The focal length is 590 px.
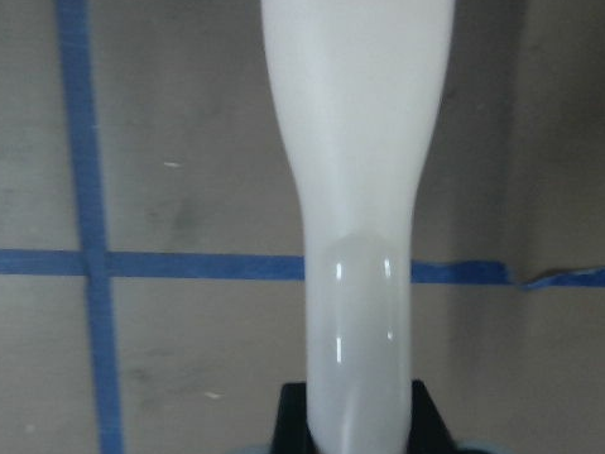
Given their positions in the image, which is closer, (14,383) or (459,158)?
(459,158)

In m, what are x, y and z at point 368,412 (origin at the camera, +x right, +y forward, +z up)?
(0.014, 0.128, -0.040)

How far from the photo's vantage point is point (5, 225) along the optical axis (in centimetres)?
20.7

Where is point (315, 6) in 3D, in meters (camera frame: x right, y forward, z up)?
(0.002, 0.110, 0.042)

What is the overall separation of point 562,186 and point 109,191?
16.1 centimetres

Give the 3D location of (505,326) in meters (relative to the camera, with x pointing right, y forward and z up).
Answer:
(0.080, 0.231, -0.039)

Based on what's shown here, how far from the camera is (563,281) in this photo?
0.735 feet

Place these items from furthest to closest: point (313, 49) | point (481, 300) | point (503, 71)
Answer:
point (481, 300), point (503, 71), point (313, 49)

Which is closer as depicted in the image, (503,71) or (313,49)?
(313,49)

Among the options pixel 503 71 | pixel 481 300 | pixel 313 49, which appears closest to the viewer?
pixel 313 49

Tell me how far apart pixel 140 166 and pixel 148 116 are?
0.69 inches

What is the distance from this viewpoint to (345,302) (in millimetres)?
125

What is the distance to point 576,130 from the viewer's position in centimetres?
20.2

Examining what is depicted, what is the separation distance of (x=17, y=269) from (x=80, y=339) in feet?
0.115

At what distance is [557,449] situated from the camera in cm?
25.4

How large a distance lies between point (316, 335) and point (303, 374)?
0.112 m

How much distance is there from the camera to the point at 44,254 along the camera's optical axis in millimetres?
212

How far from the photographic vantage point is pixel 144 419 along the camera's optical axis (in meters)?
0.240

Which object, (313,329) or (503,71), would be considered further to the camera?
(503,71)

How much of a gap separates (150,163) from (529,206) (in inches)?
5.34

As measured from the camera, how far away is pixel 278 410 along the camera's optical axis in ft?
0.470

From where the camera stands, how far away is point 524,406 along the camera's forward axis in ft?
0.804

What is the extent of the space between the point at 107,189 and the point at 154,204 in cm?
1.7
